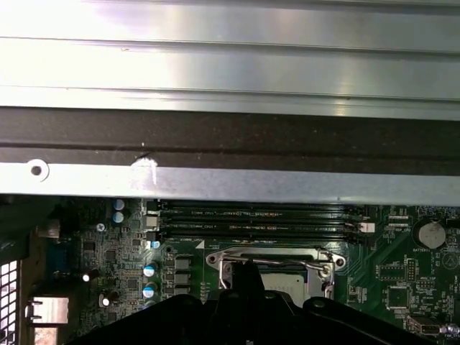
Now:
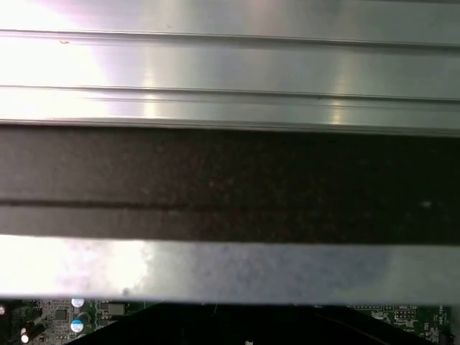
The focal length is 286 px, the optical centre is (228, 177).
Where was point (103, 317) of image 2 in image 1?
[168, 286]
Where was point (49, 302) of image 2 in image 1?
[122, 273]
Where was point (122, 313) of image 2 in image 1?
[186, 282]
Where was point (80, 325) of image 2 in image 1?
[151, 292]
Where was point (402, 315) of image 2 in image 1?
[422, 284]
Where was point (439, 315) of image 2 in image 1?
[454, 285]
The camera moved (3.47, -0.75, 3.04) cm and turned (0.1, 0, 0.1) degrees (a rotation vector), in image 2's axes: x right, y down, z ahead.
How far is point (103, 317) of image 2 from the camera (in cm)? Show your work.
Match in image 1: (168, 286)
Lens distortion: small
With the camera's turn undone = (168, 286) rotated by (-0.1, 0, -0.1) degrees = (168, 287)
Parallax in x = 168 - 103 = 65 px
Pixels from centre = 168 - 228 = -60 px
Depth = (focal length × move right - pixels from centre × move ahead) / parallax = (286 × 3.47 - (-60) × 3.04) / 65 = (992.42 - (-182.4)) / 65 = 1174.82 / 65 = 18.1 cm
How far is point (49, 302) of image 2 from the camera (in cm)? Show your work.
Match in image 1: (122, 273)
Lens distortion: small
With the camera's turn undone = (122, 273) rotated by (-0.1, 0, -0.1) degrees = (122, 274)
Parallax in x = 122 - 49 = 73 px
Pixels from centre = 122 - 228 = -106 px
Depth = (focal length × move right - pixels from centre × move ahead) / parallax = (286 × 3.47 - (-106) × 3.04) / 73 = (992.42 - (-322.24)) / 73 = 1314.66 / 73 = 18.0 cm
